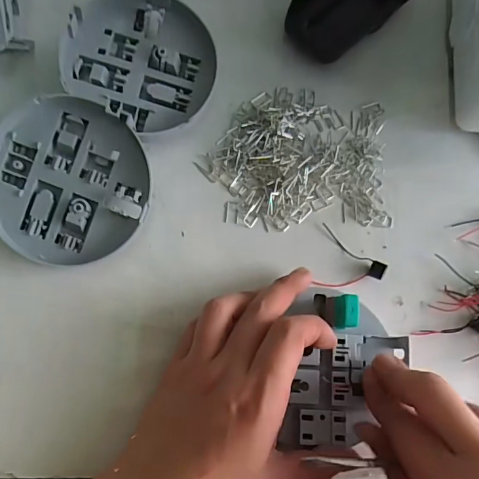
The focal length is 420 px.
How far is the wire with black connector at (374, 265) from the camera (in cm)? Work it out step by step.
Edges: (322, 224), (382, 278)
Actual size ≈ 5.6 cm
Size in pixels = √((382 - 322)² + (278 - 224)²) = 81 px
Distance from the camera = focal length × actual size / size in pixels = 420 × 5.6 / 81 = 29.0 cm
